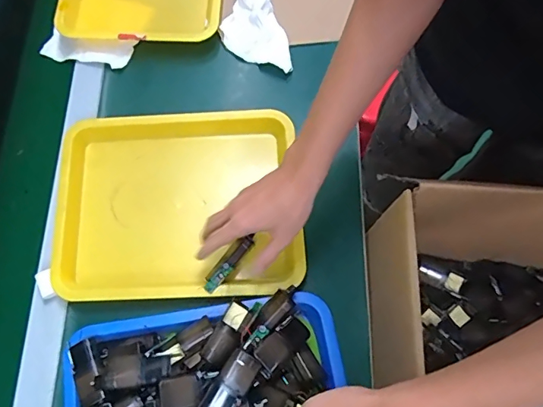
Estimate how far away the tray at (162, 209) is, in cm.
61.4
